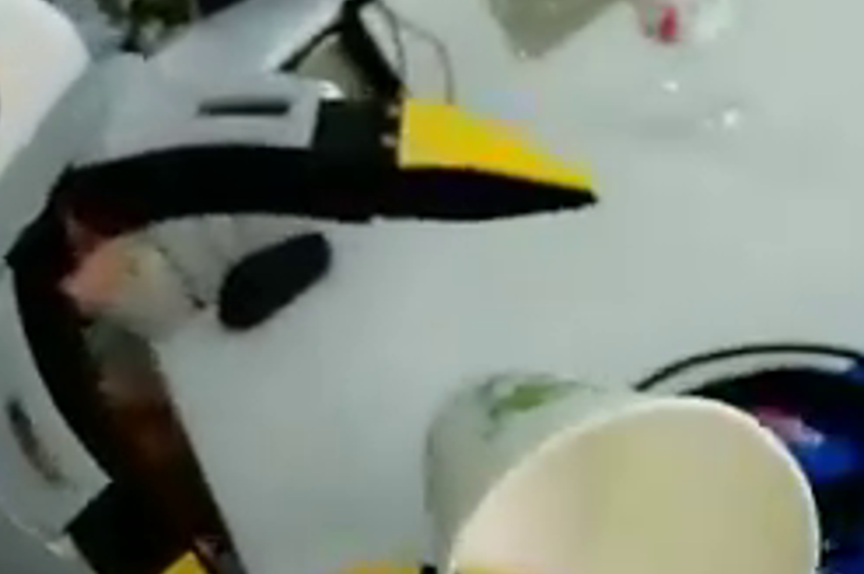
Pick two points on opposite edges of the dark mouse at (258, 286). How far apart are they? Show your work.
True span ≈ 9.8 cm
Opposite edges: (217, 314), (327, 240)
Span in pixels = √((327 - 217)² + (314 - 240)²) = 133 px
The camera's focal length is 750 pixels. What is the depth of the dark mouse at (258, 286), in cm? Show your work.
Depth = focal length · true span / span in pixels = 750 · 9.8 / 133 = 55.3 cm
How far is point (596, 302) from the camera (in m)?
0.36
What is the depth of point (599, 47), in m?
0.64
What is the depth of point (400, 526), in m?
0.30
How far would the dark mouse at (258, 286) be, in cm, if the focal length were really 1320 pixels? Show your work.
Depth = focal length · true span / span in pixels = 1320 · 9.8 / 133 = 97.3 cm
